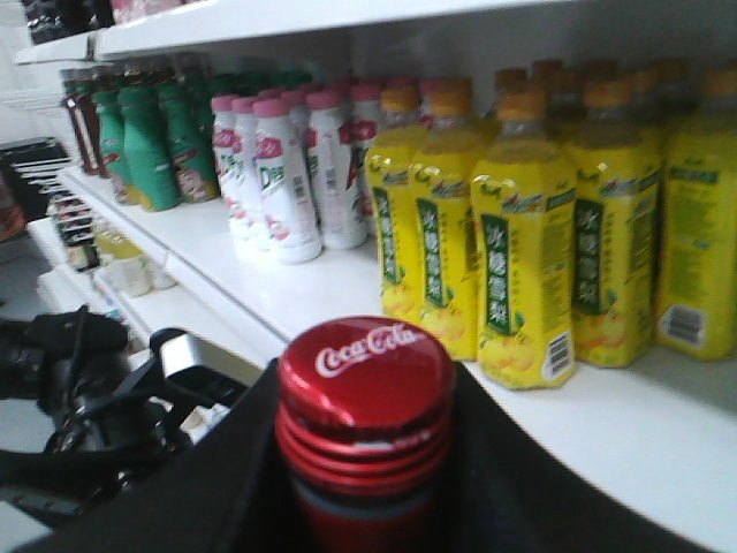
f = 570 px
(1) Would the spot at pixel (557, 388) be more than 80 centimetres from the camera in this shot? (yes/no)
Solution: No.
(2) Would the spot at pixel (289, 375) be more than 10 centimetres from the camera in this shot? (yes/no)
Solution: No.
(3) Would the spot at pixel (435, 396) be more than 17 centimetres from the camera in this shot? (yes/no)
Solution: No.
